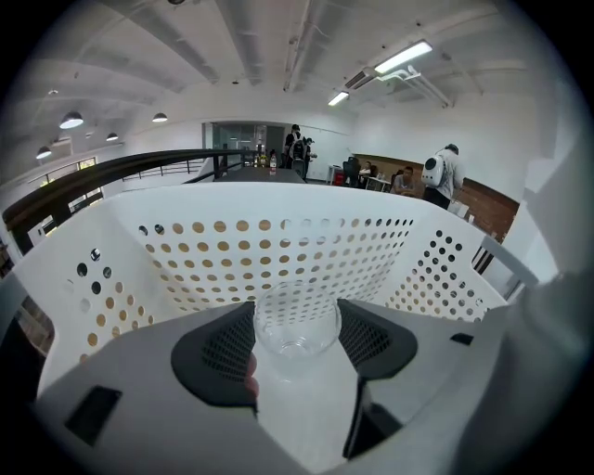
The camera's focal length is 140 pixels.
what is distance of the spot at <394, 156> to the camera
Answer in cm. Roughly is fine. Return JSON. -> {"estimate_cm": 309}
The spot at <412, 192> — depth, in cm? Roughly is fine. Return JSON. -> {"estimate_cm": 230}
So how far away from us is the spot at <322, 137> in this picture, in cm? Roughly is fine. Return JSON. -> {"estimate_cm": 492}
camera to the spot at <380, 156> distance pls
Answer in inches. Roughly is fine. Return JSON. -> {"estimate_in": 143}
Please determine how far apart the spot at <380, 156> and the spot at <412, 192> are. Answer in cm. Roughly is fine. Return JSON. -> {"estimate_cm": 207}
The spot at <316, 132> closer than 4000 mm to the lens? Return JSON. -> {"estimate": false}
